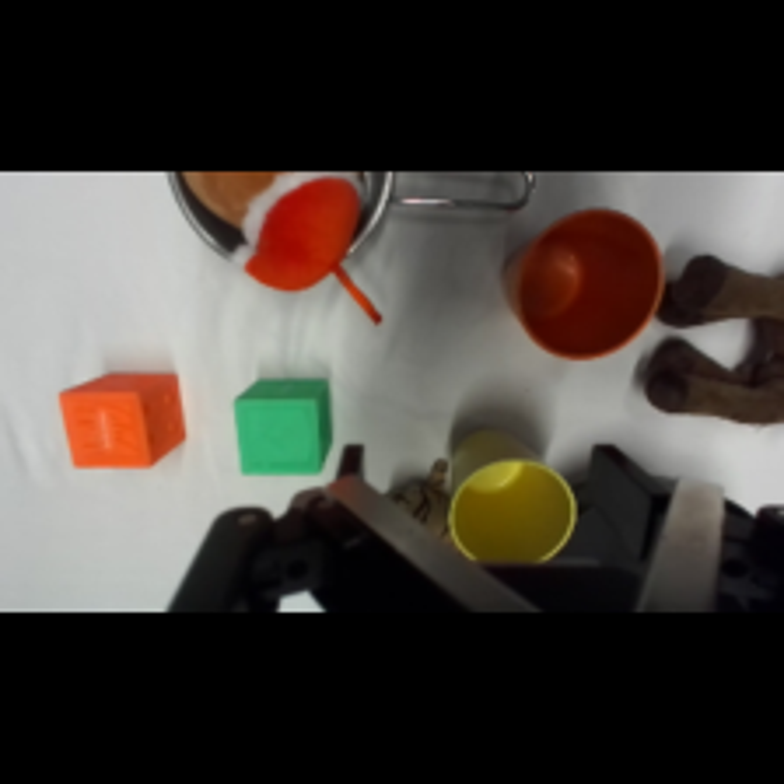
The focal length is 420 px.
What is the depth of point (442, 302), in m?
0.316
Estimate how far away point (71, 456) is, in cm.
30.2
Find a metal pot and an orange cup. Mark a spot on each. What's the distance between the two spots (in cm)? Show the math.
Metal pot: at (215, 236), depth ≈ 26.6 cm
Orange cup: at (586, 281), depth ≈ 30.2 cm
Gap in the image plane ≈ 25.0 cm
Depth gap = 30.2 − 26.6 = 3.6 cm
Straight-line distance = √(gap in the image plane² + depth gap²) = √(25.0² + 3.6²) = 25.3 cm
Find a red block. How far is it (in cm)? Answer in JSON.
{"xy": [120, 421], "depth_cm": 29.5}
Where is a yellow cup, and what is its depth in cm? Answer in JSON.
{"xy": [512, 516], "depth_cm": 32.4}
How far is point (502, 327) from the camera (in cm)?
32.1
